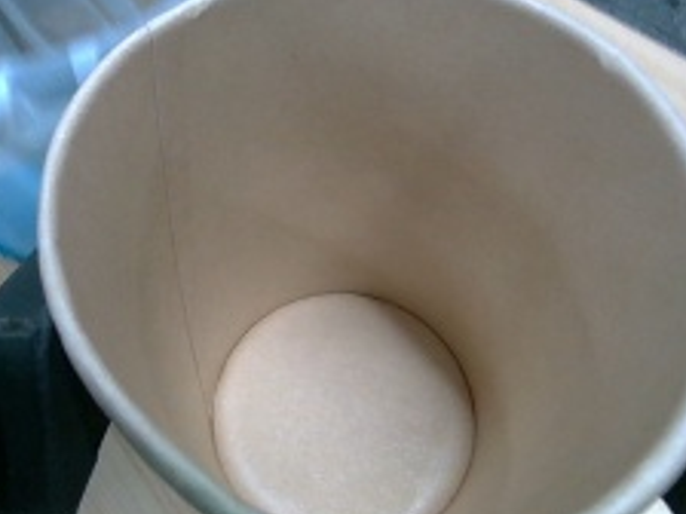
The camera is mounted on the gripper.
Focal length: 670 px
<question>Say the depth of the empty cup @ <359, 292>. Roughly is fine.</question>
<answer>It's about 171 mm away.</answer>
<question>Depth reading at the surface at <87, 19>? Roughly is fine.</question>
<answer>Around 324 mm.</answer>
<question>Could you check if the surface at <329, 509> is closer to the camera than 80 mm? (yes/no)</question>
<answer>no</answer>
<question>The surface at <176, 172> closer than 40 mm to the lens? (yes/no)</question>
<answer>no</answer>
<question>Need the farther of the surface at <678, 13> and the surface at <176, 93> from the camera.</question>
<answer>The surface at <678, 13>, by depth.</answer>
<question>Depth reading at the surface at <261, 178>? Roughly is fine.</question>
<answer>That's 123 mm.</answer>
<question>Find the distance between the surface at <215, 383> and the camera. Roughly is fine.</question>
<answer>158 mm or so.</answer>
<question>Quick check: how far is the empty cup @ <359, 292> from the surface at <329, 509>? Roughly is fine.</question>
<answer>Approximately 55 mm.</answer>
